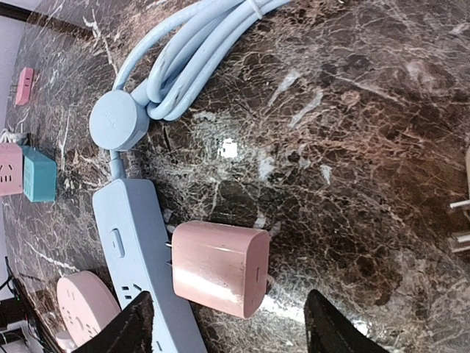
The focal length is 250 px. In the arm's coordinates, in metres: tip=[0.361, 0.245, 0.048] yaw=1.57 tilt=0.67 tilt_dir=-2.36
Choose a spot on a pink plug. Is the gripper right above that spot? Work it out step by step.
Pink plug: at (221, 276)
Spot straight below the gripper: (239, 295)
Error right in the image ≈ -0.009 m
Error up in the image ≈ 0.008 m
Image right, in the arm's axes = (cos(yaw), sin(yaw)) = (cos(1.57), sin(1.57)) = (0.001, 1.000)
Image up, in the arm's axes = (-sin(yaw), cos(yaw)) = (-1.000, 0.001)
Move = error right × image right + error up × image up = -0.009 × (0.001, 1.000) + 0.008 × (-1.000, 0.001) = (-0.008, -0.009) m
Goal = tip + move = (0.361, 0.245) + (-0.008, -0.009) = (0.353, 0.236) m
Length of the move = √((-0.008)² + (-0.009)²) = 0.012 m
Lined up (within 0.02 m)? 0.012 < 0.02, so yes
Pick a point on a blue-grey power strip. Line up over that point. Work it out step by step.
Blue-grey power strip: at (136, 251)
Spot straight below the gripper: (239, 295)
Error right in the image ≈ -0.066 m
Error up in the image ≈ 0.010 m
Image right, in the arm's axes = (cos(yaw), sin(yaw)) = (cos(1.57), sin(1.57)) = (0.001, 1.000)
Image up, in the arm's axes = (-sin(yaw), cos(yaw)) = (-1.000, 0.001)
Move = error right × image right + error up × image up = -0.066 × (0.001, 1.000) + 0.010 × (-1.000, 0.001) = (-0.010, -0.066) m
Goal = tip + move = (0.361, 0.245) + (-0.010, -0.066) = (0.351, 0.179) m
Length of the move = √((-0.010)² + (-0.066)²) = 0.067 m
Lined up before moving (within 0.02 m)? 0.067 ≥ 0.02, so no
